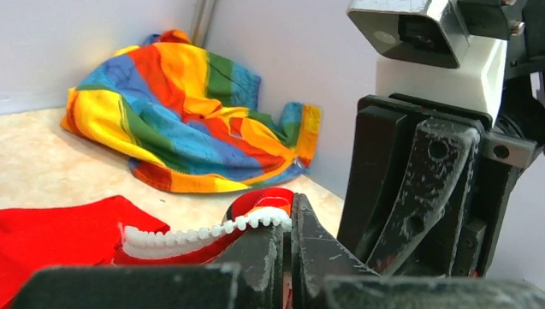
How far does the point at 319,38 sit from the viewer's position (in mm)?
660

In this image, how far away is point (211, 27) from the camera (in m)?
0.768

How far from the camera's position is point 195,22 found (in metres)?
0.751

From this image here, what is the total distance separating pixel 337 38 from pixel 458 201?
54.4cm

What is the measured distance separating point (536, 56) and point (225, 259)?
7.92 inches

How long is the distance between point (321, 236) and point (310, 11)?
62.7 centimetres

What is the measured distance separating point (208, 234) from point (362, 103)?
0.350 feet

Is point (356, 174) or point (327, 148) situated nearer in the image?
point (356, 174)

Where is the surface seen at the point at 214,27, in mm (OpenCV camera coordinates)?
(-119, -261, 765)

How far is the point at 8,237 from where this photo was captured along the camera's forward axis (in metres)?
0.281

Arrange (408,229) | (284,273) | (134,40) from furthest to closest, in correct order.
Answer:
(134,40) > (408,229) > (284,273)

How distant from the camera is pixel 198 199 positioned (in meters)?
0.486

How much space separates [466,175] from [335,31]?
0.548 metres

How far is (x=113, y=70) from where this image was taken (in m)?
0.563

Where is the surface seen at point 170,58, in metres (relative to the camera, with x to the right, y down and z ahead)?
(-0.177, -0.167, 0.649)

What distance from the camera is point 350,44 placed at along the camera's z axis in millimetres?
635

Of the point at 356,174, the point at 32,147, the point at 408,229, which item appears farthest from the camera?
the point at 32,147

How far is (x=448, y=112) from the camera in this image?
15.7 centimetres

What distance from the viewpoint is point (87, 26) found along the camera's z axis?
0.577 metres

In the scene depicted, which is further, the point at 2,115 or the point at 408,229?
the point at 2,115

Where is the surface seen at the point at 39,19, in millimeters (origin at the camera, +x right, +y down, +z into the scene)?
(-319, -186, 516)

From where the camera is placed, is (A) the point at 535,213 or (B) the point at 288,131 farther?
(B) the point at 288,131

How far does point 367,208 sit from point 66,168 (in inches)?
16.21
